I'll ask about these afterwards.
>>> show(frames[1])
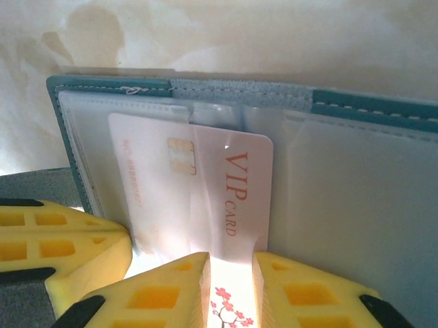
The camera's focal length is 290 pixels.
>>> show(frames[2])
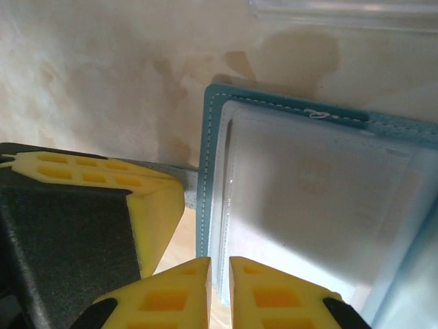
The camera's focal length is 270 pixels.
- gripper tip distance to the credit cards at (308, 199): 1.5 inches.
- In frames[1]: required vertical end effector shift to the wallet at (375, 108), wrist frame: 2.2 inches up.
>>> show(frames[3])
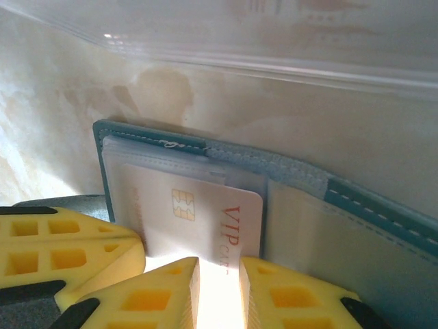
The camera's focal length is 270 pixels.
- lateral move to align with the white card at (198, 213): 0.3 inches to the left.
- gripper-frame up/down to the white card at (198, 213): 0.7 inches up.
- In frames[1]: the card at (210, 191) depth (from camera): 3.4 inches.
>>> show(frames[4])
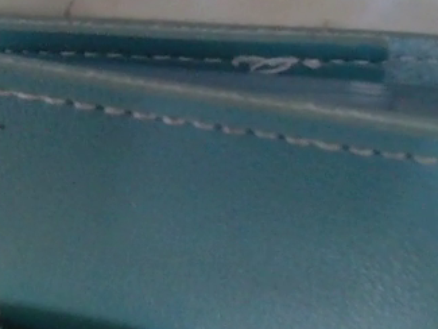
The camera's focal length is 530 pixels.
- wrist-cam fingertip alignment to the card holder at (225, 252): 0.2 inches to the right and 1.3 inches up.
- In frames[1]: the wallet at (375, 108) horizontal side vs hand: Right.
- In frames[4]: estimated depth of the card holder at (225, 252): 2.4 inches.
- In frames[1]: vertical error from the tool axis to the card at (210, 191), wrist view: 1.0 inches up.
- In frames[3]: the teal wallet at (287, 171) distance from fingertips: 1.7 inches.
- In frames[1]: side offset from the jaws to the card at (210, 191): 0.3 inches to the left.
